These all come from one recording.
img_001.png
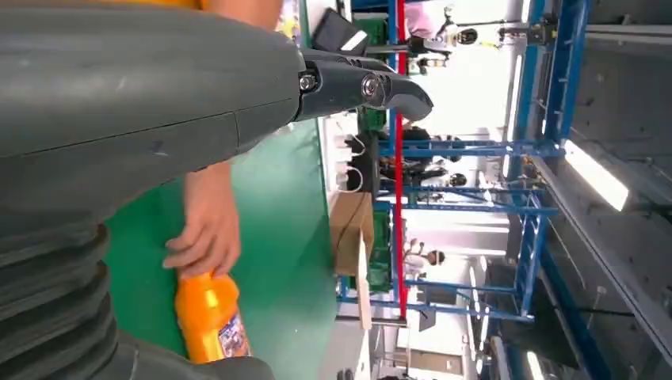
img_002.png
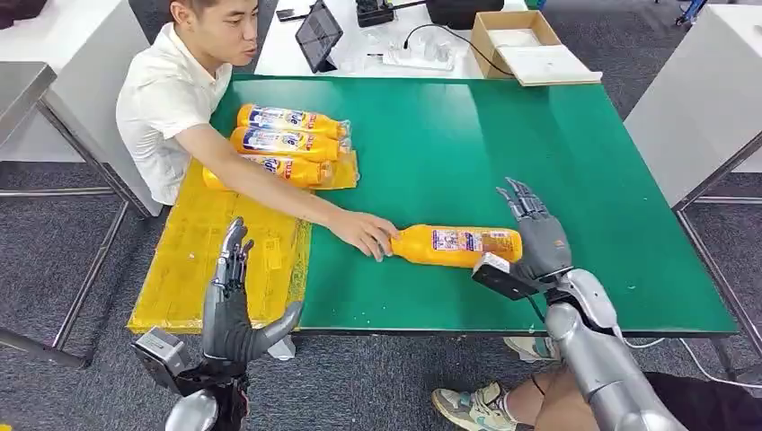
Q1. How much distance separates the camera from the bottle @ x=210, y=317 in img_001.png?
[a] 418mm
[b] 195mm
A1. a

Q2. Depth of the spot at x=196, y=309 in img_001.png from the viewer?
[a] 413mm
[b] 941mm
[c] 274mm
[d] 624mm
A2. a

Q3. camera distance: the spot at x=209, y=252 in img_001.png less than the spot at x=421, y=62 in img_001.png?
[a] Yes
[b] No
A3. a

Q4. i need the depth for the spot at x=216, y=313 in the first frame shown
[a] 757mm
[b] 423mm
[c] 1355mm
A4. b

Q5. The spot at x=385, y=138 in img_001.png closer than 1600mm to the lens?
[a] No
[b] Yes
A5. a

